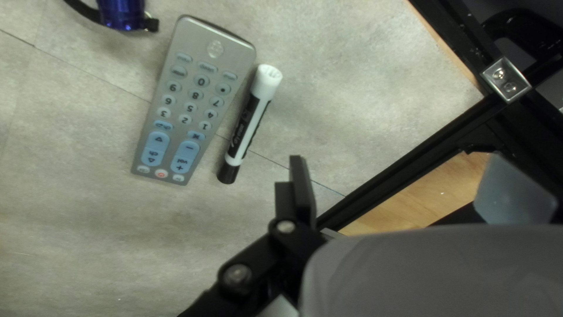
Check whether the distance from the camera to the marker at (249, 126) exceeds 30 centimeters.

No.

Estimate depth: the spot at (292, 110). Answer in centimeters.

25.9 centimeters.

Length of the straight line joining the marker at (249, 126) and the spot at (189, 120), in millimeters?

45 millimeters.

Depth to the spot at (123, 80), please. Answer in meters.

0.227 meters.

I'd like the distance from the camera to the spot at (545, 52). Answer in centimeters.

22.8 centimeters.

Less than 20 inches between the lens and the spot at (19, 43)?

Yes.

